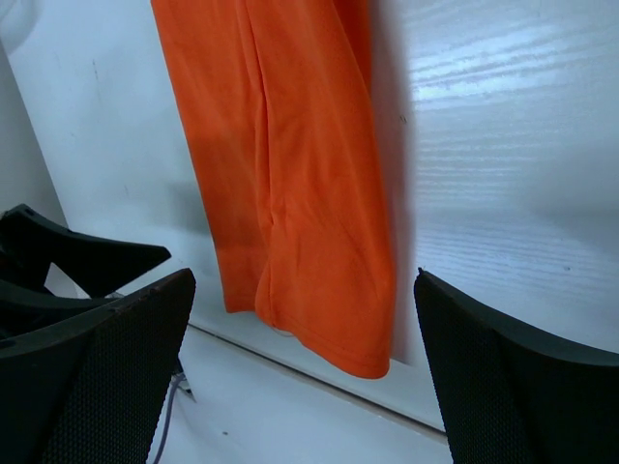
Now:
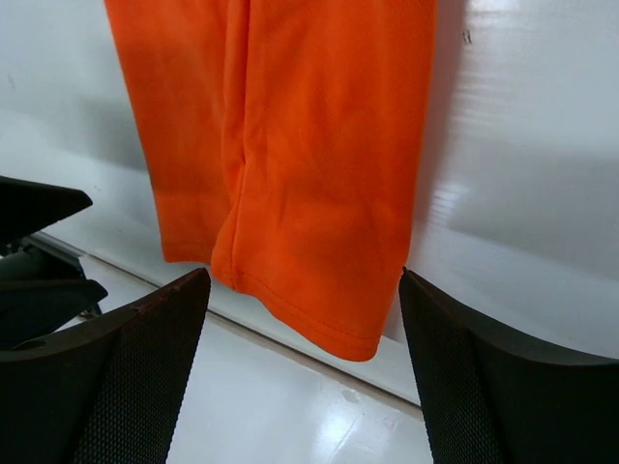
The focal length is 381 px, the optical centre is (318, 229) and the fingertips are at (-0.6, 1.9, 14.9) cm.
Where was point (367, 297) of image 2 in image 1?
[369, 320]
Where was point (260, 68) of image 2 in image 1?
[277, 157]
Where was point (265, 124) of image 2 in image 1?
[284, 195]
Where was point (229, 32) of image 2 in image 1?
[257, 135]
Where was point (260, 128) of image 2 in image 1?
[281, 198]
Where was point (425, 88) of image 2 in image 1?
[377, 156]
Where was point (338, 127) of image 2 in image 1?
[329, 190]
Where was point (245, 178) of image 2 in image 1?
[273, 235]
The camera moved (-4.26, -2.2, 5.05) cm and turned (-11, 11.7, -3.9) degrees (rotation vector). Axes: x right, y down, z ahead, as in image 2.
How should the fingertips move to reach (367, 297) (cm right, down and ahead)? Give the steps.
Same point in image 1: (369, 320)
Lens distortion: small
With the camera's turn undone = (369, 320) rotated by (11, -11.7, 3.9) degrees = (287, 245)
Parallax in x = 287 − 367 = -80 px
Pixels from centre = 287 − 318 = -31 px
Depth = (focal length × move right − pixels from centre × move ahead) ÷ parallax = (381 × (-4.26) − (-31) × 5.05) ÷ (-80) = (-1623.06 − (-156.55)) ÷ (-80) = -1466.51 ÷ (-80) = 18.3 cm
Right of the camera = (x − centre x) × depth ÷ focal length = (367 − 318) × 18.3 ÷ 381 = 2.4 cm
Down from the camera = (y − centre y) × depth ÷ focal length = (297 − 229) × 18.3 ÷ 381 = 3.3 cm
Offset = (right, down, depth) − fingertips = (2.4, 3.3, 18.3) − (-0.6, 1.9, 14.9) = (3.0, 1.4, 3.4) cm
Between the fingers? no
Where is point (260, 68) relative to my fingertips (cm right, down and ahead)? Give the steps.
Same point in image 1: (277, 157)
Lens distortion: small
With the camera's turn undone = (277, 157) rotated by (11, -11.7, 3.9) degrees = (198, 66)
Parallax in x = 198 − 260 = -62 px
Pixels from centre = 198 − 318 = -120 px
Depth = (focal length × move right − pixels from centre × move ahead) ÷ parallax = (381 × (-4.26) − (-120) × 5.05) ÷ (-62) = (-1623.06 − (-606)) ÷ (-62) = -1017.06 ÷ (-62) = 16.4 cm
Right of the camera = (x − centre x) × depth ÷ focal length = (260 − 318) × 16.4 ÷ 381 = -2.5 cm
Down from the camera = (y − centre y) × depth ÷ focal length = (68 − 229) × 16.4 ÷ 381 = -6.9 cm
Offset = (right, down, depth) − fingertips = (-2.5, -6.9, 16.4) − (-0.6, 1.9, 14.9) = (-1.9, -8.8, 1.5) cm
Between the fingers? no
